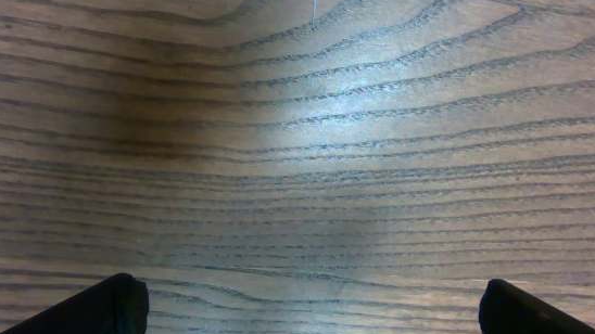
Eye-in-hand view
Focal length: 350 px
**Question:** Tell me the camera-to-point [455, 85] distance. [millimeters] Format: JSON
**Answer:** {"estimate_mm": 142}

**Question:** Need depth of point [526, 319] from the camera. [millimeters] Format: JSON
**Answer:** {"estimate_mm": 74}

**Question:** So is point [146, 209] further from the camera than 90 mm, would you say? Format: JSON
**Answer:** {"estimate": true}

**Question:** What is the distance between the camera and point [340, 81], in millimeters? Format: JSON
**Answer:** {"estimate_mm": 138}

